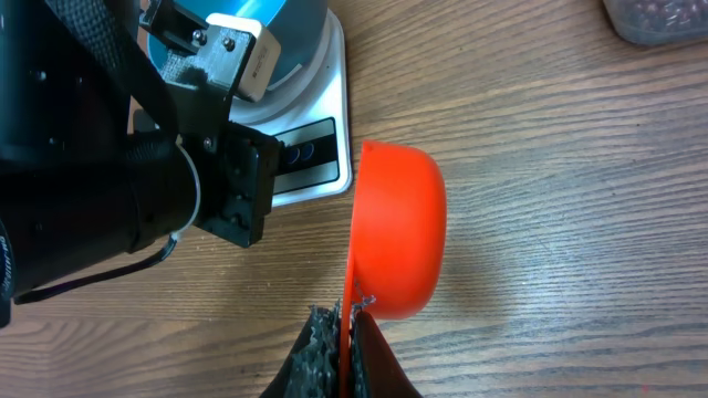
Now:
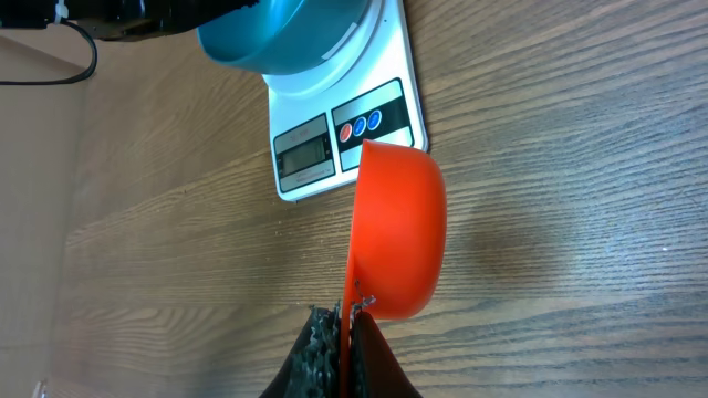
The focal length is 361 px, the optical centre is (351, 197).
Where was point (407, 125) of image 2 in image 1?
[335, 160]
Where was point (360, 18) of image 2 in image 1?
[306, 60]
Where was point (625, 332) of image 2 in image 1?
[492, 351]
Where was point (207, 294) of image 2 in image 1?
[110, 307]
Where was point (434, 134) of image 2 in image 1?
[358, 171]
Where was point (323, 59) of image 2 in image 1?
[268, 90]
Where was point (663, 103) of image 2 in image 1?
[530, 169]
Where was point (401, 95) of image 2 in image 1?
[333, 133]
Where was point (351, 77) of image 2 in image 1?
[291, 110]
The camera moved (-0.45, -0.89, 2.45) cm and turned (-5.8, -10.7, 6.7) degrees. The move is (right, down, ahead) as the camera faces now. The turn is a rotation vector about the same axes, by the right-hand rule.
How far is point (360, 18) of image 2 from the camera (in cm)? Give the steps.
Same point in image 1: (306, 60)
Lens distortion: small
Without the rotation = (306, 60) rotated by (5.8, 10.7, -6.7) degrees = (355, 21)
Disparity in x = 355 − 360 = -5 px, too small to triangulate
Depth ≈ 26.9 cm
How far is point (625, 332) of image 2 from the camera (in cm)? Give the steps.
Same point in image 1: (492, 351)
Lens distortion: small
Without the rotation = (492, 351) rotated by (5.8, 10.7, -6.7) degrees = (586, 300)
Disparity in x = 586 − 625 = -39 px
Pixels from centre = 586 − 351 = 235 px
Depth = (focal length × move right − pixels from centre × move ahead) / disparity = (361 × (-0.45) − 235 × 2.45) / (-39) = (-162.45 − 575.75) / (-39) = -738.2 / (-39) = 18.9 cm
